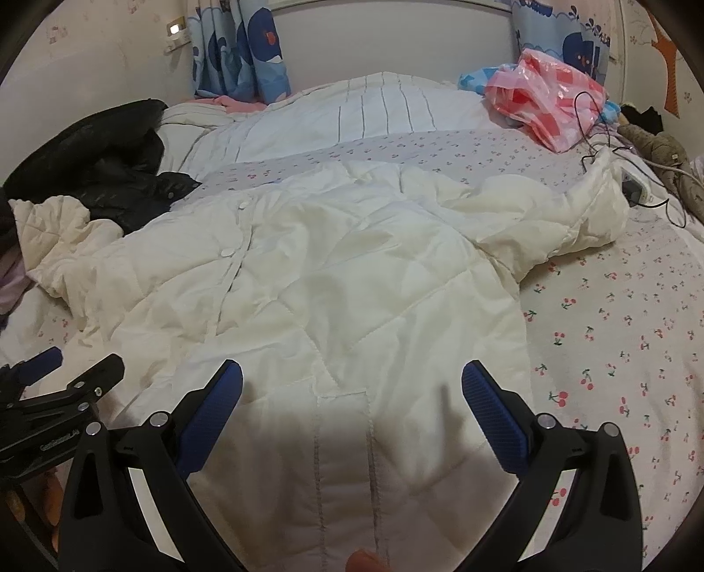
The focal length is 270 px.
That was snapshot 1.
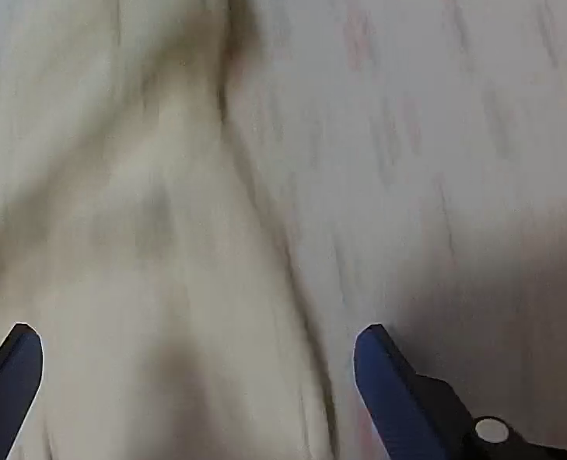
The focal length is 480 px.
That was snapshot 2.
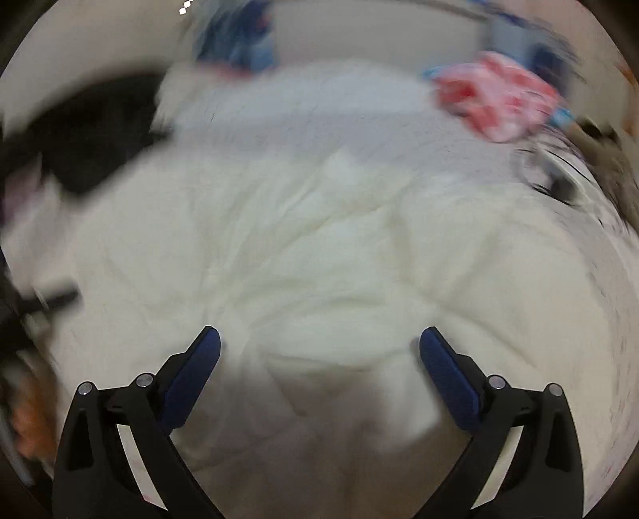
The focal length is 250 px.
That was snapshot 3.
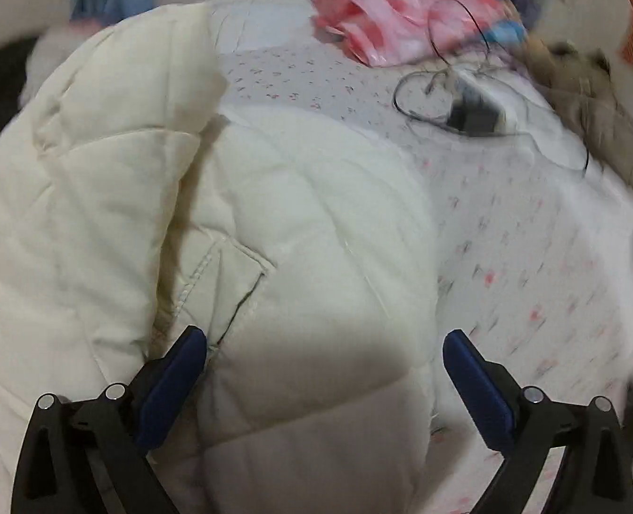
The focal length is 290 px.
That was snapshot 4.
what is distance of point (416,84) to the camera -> 17.8 inches
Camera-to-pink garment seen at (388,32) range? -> 17.8 inches
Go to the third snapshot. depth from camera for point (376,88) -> 22.9 inches
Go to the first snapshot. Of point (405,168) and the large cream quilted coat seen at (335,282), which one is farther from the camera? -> point (405,168)
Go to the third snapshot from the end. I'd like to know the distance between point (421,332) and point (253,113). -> 4.3 inches
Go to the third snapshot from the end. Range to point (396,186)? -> 5.5 inches
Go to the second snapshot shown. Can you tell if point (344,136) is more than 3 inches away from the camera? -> yes
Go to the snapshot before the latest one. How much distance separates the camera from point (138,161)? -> 17.3 inches
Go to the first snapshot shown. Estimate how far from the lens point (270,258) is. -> 9.4 inches
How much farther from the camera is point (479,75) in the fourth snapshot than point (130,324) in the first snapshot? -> 10.6 inches
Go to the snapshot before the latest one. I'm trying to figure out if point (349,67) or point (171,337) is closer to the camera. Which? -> point (171,337)
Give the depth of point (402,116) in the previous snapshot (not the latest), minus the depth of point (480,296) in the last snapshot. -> 11.9 inches
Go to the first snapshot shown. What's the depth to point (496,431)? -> 2.9 inches
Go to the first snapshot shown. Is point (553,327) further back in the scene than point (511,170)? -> no
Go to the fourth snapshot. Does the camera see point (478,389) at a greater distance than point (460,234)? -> no
